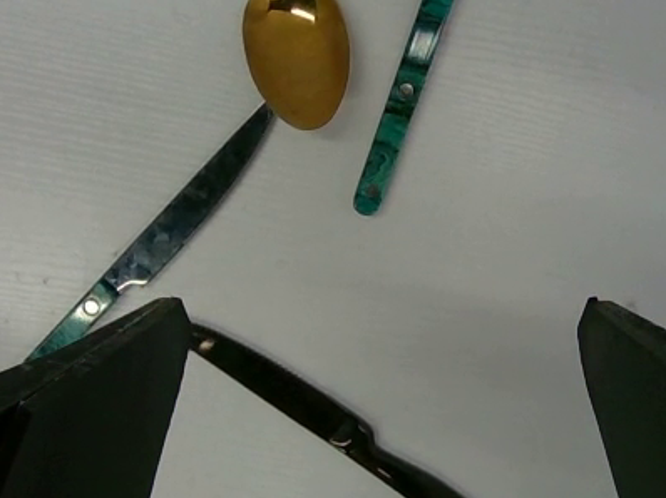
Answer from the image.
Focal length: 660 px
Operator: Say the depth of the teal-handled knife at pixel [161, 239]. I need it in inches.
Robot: About 11.9 in from the camera.
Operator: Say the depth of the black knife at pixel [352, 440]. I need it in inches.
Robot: About 12.9 in from the camera.
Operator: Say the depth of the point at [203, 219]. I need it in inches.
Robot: About 11.8 in from the camera.
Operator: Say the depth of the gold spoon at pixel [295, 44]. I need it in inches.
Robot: About 10.1 in from the camera.
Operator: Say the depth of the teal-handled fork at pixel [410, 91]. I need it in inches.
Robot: About 10.7 in from the camera.
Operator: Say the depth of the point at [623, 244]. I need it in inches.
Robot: About 11.7 in from the camera.
